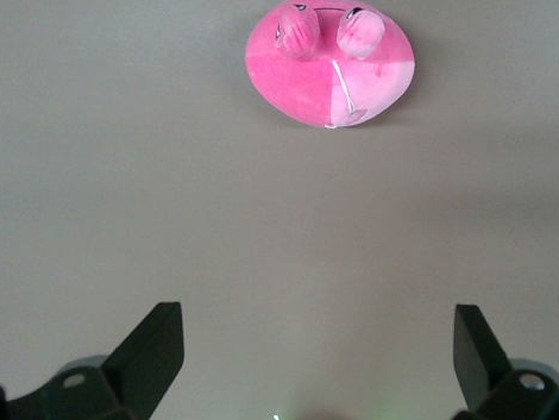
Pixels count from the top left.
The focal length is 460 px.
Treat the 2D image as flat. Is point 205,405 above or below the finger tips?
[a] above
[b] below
b
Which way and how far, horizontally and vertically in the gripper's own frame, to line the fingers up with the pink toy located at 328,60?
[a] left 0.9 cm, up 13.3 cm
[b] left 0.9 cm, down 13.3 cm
a
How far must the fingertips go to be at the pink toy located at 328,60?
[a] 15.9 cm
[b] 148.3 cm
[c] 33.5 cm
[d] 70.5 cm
c
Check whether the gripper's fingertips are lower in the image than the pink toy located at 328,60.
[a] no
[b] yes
b
